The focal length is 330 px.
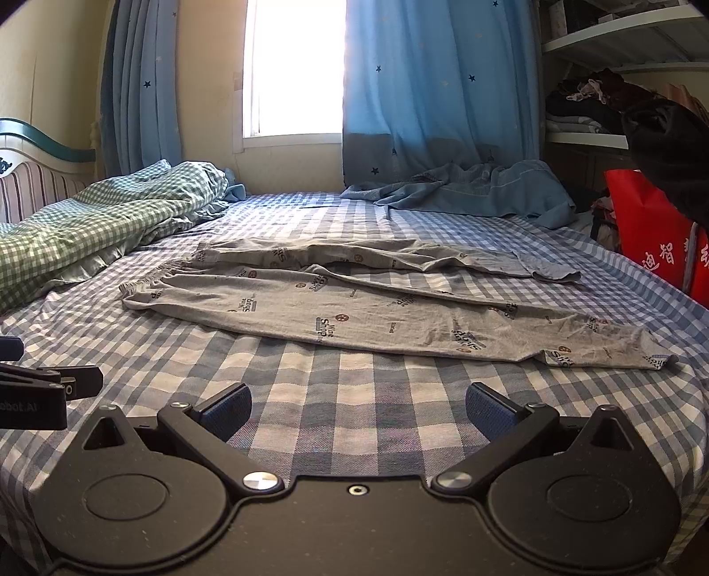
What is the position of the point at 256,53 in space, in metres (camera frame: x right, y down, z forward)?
(-0.495, -1.217, 1.204)

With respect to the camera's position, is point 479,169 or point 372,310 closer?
point 372,310

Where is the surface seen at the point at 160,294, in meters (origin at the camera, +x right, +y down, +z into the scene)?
(-0.308, -0.017, 0.449)

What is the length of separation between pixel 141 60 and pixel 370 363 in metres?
1.726

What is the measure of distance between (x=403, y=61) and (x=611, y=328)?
1372mm

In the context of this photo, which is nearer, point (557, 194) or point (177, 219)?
point (177, 219)

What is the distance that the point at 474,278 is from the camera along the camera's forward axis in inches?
21.25

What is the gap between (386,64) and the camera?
120.4 centimetres

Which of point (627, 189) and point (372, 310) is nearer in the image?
point (372, 310)

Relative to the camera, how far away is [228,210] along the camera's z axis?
43.48 inches

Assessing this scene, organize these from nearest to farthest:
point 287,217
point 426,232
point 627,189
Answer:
point 627,189, point 426,232, point 287,217

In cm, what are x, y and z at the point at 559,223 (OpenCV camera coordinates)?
(65.7, -26.9, 92.1)

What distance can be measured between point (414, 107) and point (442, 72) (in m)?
0.241

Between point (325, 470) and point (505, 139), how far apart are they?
1.584 m

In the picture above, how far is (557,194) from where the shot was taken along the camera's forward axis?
3.331ft

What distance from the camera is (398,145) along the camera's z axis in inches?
54.14

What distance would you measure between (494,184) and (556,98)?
559mm

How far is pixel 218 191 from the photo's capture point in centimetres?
103.3

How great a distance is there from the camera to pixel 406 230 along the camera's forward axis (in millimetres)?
837

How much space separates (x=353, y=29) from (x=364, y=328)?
1.455 meters

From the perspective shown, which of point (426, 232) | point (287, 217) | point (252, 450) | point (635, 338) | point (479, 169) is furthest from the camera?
point (479, 169)

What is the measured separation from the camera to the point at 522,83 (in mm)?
1118

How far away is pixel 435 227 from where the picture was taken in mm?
875
